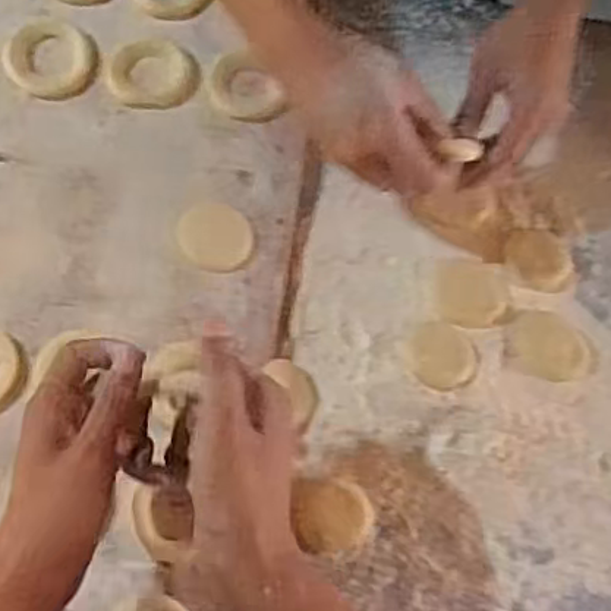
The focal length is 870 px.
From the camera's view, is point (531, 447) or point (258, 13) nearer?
point (258, 13)

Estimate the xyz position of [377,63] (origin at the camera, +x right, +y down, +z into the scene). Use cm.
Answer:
(4.8, -16.3, 58.1)

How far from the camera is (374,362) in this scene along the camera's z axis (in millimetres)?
653

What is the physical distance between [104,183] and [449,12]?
343 millimetres

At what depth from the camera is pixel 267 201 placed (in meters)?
0.675

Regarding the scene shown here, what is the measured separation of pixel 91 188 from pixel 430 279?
27.4cm

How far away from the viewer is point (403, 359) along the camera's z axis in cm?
65.0

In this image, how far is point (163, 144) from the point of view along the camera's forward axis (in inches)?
26.83

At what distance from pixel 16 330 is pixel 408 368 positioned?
11.32 inches

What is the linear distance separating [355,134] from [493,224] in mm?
184

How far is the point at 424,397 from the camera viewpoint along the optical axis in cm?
63.9

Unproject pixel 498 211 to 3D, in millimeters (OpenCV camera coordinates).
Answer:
(154, -77, 711)

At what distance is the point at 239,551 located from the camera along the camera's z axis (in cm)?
45.2

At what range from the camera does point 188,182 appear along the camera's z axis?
0.673 meters

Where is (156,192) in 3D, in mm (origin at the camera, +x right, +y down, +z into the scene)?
(-118, -89, 670)

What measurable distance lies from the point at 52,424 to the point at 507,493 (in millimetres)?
345

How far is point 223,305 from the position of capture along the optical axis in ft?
2.129

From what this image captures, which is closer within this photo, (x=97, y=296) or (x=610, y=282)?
(x=97, y=296)

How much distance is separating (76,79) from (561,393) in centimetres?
45.0

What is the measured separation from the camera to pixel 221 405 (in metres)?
0.469

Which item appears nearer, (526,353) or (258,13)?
(258,13)
